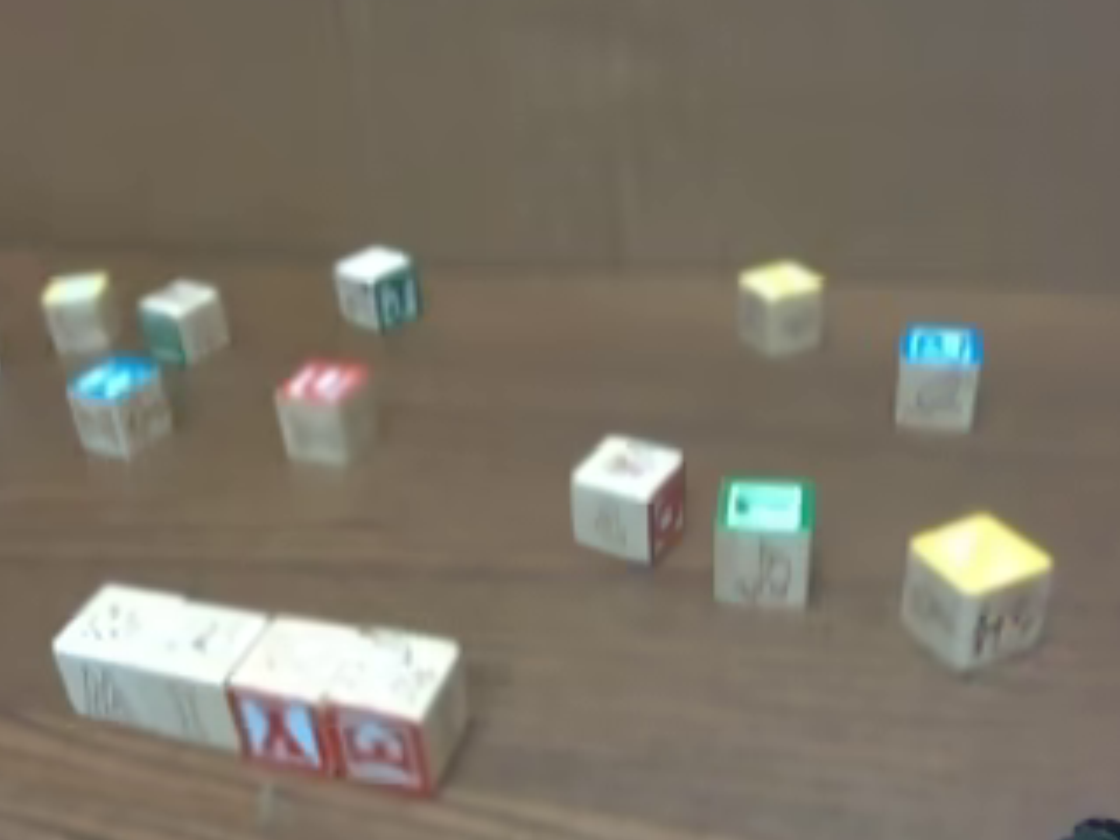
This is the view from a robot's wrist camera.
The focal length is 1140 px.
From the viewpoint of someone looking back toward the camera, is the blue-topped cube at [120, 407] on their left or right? right
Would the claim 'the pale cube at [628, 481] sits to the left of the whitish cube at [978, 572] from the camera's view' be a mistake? no
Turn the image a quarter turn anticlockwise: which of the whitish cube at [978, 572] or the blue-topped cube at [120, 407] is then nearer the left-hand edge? the blue-topped cube
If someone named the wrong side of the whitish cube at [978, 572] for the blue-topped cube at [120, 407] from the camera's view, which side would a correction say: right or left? left
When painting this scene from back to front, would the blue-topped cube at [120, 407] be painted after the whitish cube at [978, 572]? no
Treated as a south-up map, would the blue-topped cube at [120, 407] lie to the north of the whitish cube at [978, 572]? no
